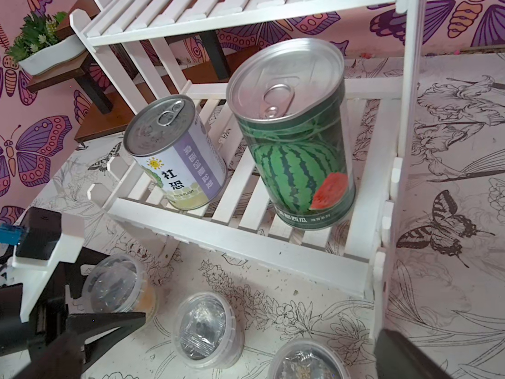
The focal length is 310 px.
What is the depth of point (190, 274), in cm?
43.2
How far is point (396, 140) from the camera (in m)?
0.28
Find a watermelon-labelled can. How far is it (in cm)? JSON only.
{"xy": [287, 91], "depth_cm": 19.1}
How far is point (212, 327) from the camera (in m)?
0.32
